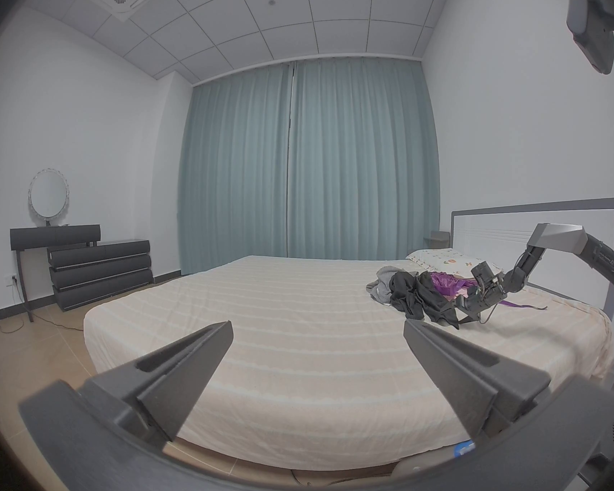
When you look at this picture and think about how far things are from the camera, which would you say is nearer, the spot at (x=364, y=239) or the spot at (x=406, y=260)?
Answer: The spot at (x=406, y=260) is closest.
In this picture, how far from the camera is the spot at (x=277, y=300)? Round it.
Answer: Maybe 76 centimetres.
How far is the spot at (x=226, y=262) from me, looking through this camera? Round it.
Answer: The spot at (x=226, y=262) sits about 225 centimetres away.
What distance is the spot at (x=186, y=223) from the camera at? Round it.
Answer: The camera is 230 centimetres from the spot at (x=186, y=223).
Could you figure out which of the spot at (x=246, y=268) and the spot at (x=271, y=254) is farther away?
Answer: The spot at (x=271, y=254) is further away.
